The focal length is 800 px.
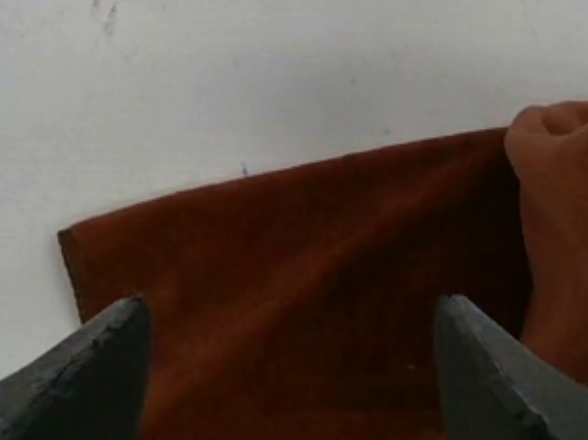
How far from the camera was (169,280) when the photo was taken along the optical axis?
0.334 meters

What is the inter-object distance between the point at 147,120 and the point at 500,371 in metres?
0.264

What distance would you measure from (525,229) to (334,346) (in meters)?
0.097

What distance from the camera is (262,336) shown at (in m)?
0.335

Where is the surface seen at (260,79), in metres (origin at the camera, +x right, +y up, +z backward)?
(-0.015, 0.063, -0.359)

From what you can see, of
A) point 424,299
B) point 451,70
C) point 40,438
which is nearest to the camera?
point 40,438

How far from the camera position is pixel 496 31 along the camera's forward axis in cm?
39.1

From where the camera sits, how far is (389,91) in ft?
1.226

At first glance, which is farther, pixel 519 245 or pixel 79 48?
pixel 519 245

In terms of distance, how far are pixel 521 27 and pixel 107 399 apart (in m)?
0.333

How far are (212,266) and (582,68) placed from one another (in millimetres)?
216

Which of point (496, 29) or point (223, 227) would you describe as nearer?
point (223, 227)

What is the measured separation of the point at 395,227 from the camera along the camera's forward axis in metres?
0.357

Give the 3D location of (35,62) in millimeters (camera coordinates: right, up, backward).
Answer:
(-107, 66, -336)

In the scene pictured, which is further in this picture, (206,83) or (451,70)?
(451,70)

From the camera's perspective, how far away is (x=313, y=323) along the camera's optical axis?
34.3 centimetres

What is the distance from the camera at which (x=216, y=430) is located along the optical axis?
1.054 ft

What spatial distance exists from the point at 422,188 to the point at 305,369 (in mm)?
96

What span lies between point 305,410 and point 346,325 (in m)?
0.039

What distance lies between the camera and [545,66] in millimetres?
396

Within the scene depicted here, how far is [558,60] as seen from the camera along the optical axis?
1.307ft

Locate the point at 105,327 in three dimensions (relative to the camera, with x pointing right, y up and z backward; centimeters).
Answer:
(-2.9, -1.6, -12.6)

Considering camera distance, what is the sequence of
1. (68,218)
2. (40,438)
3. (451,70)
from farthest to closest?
(451,70)
(68,218)
(40,438)
